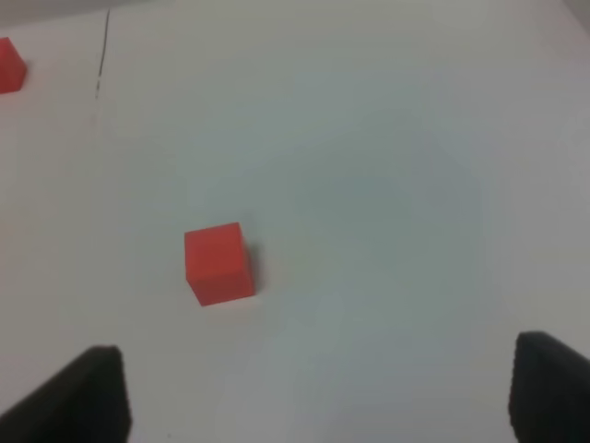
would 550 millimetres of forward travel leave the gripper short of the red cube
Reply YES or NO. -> NO
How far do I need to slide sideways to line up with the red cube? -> left 47 millimetres
